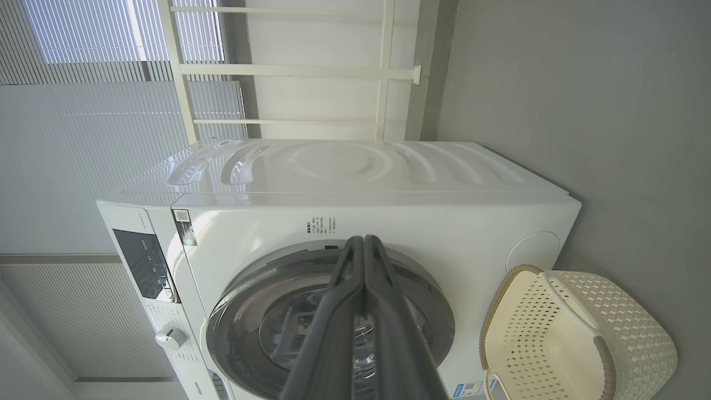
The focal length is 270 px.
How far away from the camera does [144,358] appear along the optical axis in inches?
57.37

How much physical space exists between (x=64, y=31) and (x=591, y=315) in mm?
1487

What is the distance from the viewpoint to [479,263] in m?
0.48

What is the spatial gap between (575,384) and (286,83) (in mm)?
1096

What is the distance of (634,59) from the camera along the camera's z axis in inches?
13.95

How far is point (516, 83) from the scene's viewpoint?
0.61 metres

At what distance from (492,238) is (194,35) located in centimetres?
103.5

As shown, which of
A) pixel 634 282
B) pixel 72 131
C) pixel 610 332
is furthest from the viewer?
pixel 72 131

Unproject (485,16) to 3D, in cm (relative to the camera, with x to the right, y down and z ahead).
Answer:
(34.8, -48.8, 71.3)

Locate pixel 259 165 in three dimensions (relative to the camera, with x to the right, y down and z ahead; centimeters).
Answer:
(-18.8, -6.7, 53.4)

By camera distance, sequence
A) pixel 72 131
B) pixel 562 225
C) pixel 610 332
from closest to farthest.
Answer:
pixel 610 332 < pixel 562 225 < pixel 72 131

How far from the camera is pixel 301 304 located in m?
0.49

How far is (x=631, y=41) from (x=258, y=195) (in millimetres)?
582

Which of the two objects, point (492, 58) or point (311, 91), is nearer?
point (492, 58)

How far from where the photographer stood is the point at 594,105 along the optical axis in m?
0.42

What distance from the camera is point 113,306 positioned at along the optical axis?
128.2 cm

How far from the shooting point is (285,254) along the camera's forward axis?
420 mm

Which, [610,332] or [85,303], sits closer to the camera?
[610,332]

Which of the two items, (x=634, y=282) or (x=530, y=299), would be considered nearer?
(x=634, y=282)

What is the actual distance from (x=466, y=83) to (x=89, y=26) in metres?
1.20

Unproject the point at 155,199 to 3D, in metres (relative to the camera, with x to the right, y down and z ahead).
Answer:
(-0.302, 0.001, 0.404)

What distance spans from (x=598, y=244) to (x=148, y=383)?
2.21 m

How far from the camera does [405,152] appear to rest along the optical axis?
2.027 ft
